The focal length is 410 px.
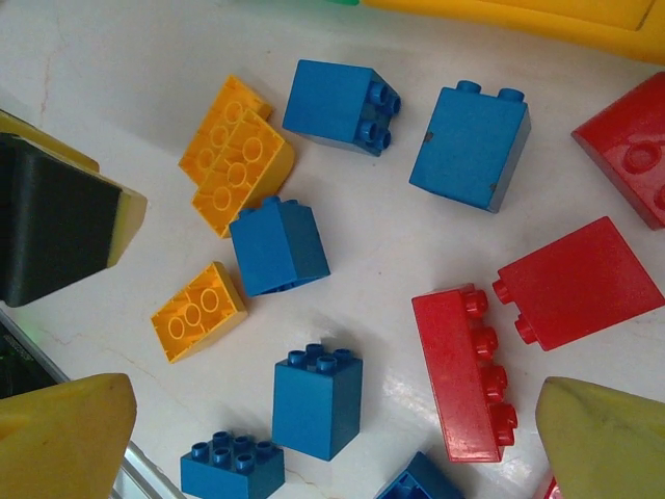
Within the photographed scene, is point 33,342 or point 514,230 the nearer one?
point 514,230

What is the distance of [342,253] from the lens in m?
0.210

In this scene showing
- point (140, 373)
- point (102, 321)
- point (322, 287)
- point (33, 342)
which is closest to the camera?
point (322, 287)

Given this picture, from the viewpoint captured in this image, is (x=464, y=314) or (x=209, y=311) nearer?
(x=464, y=314)

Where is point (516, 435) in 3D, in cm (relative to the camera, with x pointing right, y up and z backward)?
(7.8, -7.8, -17.0)

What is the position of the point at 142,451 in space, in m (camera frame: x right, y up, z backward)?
(-0.133, -0.143, -0.287)

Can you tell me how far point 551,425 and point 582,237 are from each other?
2.73 inches

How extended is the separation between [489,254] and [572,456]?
4.07 inches

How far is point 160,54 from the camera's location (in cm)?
27.5

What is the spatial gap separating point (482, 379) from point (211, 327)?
0.148 meters

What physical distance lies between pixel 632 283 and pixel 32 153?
201 mm

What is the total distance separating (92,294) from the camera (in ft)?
1.029

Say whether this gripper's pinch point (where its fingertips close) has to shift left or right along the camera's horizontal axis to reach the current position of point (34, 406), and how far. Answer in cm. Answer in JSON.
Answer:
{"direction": "left", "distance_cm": 5.6}

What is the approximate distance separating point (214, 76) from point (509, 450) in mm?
255

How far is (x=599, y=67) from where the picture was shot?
0.156 meters

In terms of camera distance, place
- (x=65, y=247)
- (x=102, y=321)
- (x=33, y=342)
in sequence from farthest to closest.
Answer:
(x=33, y=342) → (x=102, y=321) → (x=65, y=247)

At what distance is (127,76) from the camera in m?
0.292

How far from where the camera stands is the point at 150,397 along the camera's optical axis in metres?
0.282

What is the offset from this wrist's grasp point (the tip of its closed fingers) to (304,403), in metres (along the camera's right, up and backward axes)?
(-0.013, -0.036, -0.090)

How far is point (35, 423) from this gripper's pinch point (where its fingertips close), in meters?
0.057

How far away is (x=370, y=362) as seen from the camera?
0.663 feet

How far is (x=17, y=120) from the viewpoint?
19.7 cm

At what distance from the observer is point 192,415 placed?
10.33 inches

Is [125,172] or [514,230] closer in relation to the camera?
[514,230]

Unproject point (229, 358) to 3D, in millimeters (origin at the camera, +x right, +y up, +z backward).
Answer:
(-61, -66, -247)

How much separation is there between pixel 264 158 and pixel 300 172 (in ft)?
0.071

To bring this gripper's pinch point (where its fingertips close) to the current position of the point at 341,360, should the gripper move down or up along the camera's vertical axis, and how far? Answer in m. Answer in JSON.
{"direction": "down", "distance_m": 0.020}
